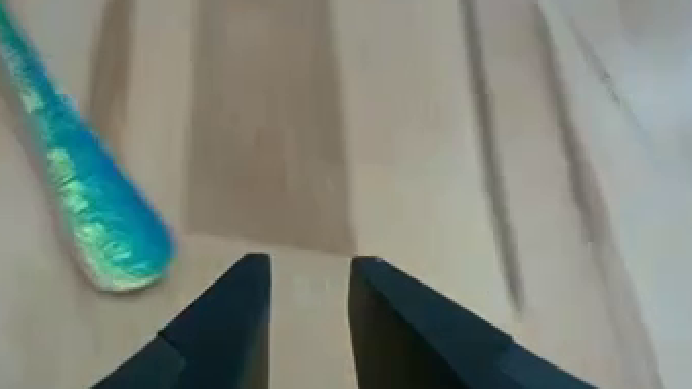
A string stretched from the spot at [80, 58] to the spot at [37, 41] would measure 1.1cm.
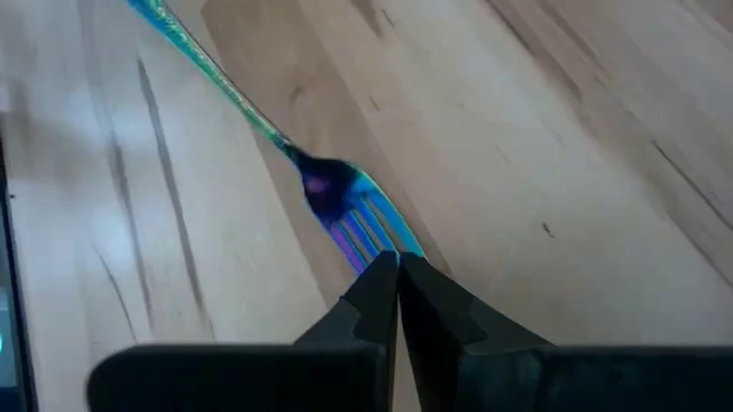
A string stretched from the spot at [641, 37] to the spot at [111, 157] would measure 22.7cm.
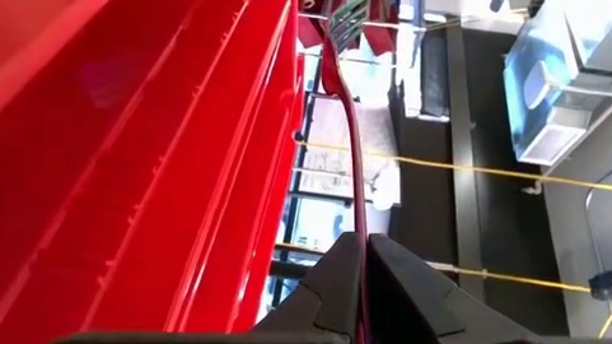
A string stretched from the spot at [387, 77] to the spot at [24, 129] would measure 390.1cm.
